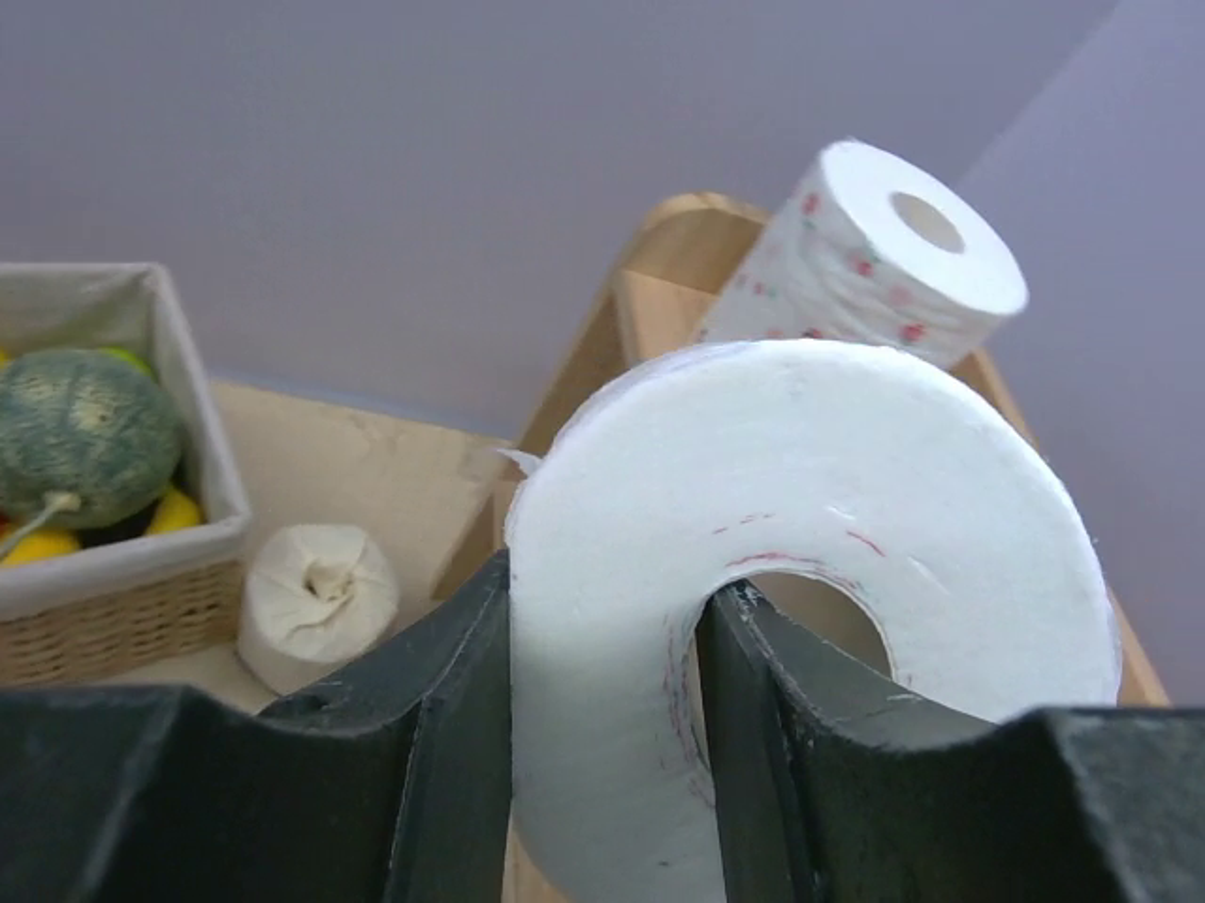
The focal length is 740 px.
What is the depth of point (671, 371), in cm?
11.5
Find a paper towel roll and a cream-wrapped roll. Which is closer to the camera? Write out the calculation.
Paper towel roll: at (876, 254), depth ≈ 28.1 cm
Cream-wrapped roll: at (321, 601), depth ≈ 54.5 cm
Comparison: 28.1 < 54.5
Closer: paper towel roll
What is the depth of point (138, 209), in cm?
61.2
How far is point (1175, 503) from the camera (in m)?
0.45
